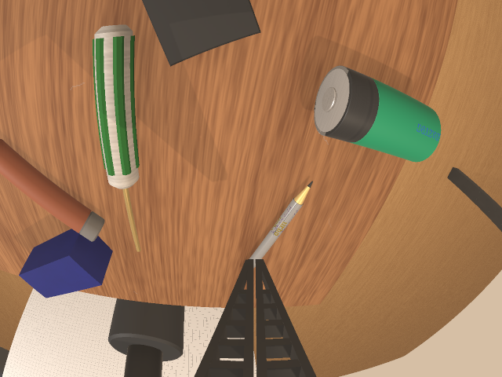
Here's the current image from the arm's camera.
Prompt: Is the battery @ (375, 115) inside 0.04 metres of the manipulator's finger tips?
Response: No.

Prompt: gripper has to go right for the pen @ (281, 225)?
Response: Yes.

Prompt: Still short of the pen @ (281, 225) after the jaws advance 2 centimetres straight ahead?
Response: Yes.

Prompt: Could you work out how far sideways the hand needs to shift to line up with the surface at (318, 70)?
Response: Roughly 3 centimetres right for the surface at (318, 70).

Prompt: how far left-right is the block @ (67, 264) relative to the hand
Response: Just about 12 centimetres left.

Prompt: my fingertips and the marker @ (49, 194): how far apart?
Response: Distance is 12 centimetres.

